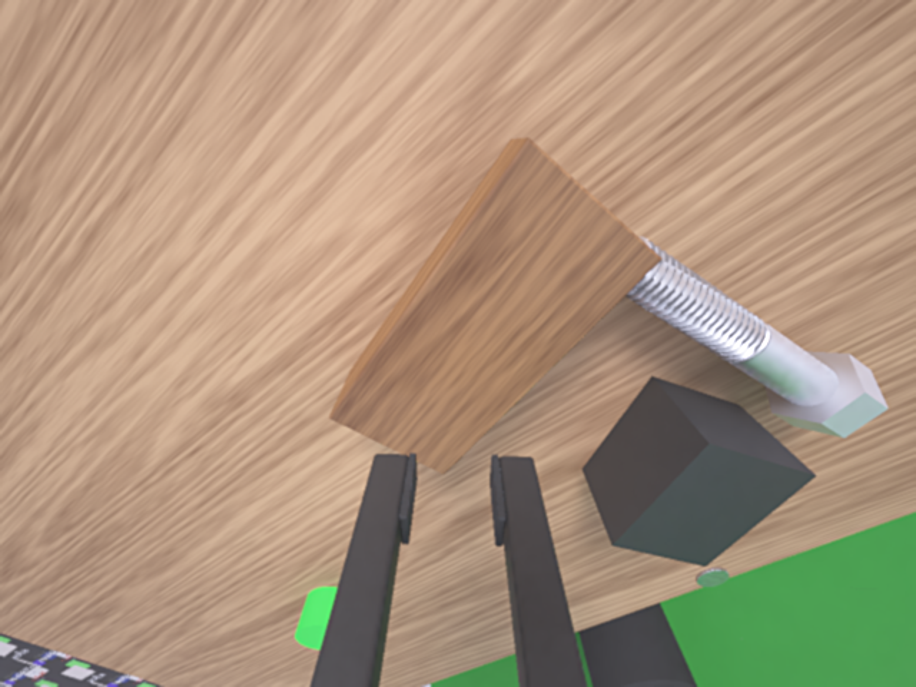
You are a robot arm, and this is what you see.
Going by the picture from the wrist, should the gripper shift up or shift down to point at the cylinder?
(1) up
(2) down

(2)

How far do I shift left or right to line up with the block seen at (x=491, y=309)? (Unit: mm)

12 millimetres right

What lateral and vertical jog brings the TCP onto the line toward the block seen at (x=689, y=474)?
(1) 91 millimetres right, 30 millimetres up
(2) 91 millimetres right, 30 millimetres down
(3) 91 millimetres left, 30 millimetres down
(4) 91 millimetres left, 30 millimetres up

(2)

